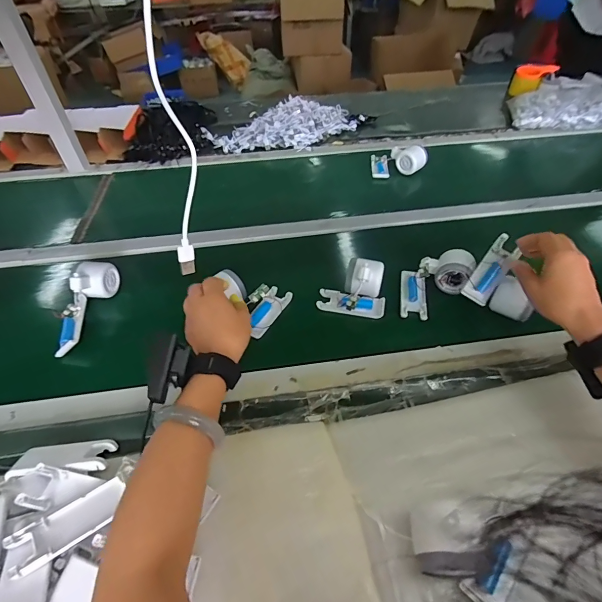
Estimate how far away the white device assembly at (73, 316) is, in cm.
55.4
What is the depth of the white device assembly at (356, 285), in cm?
56.3
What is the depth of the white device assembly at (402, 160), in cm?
87.9
